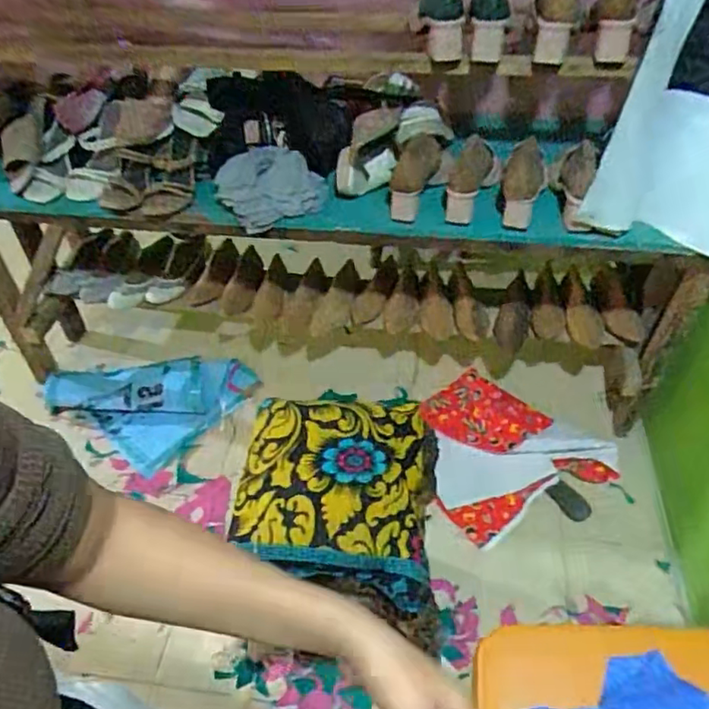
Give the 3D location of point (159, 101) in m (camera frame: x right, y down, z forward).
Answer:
(-0.381, -0.495, 1.189)

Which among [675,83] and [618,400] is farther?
[618,400]

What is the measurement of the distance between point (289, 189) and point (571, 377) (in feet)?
2.88

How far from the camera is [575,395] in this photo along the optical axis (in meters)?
1.52

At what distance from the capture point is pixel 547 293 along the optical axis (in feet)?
4.59

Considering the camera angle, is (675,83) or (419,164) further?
(419,164)

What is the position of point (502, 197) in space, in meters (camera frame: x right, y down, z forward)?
(0.252, -0.266, 1.031)

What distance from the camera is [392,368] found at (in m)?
1.65

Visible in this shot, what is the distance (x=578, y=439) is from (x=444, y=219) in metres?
0.68

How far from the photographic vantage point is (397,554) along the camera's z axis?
782mm

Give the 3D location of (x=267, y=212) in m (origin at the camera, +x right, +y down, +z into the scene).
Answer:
(-0.158, -0.258, 1.106)

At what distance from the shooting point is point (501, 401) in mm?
1521

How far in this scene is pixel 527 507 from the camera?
1351 mm

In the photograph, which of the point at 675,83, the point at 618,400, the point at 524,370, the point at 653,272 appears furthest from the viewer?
the point at 524,370

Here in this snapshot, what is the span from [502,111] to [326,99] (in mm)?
373

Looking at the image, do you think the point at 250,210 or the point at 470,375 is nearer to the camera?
the point at 250,210

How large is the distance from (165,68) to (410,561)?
1046 millimetres

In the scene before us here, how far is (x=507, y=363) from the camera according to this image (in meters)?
1.53

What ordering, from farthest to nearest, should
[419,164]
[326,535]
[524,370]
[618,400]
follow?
[524,370] → [618,400] → [419,164] → [326,535]

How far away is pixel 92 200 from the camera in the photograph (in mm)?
1157

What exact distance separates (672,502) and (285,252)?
125.2cm

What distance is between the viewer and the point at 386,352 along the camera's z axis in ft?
5.30

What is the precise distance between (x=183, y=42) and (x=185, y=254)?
53.2cm
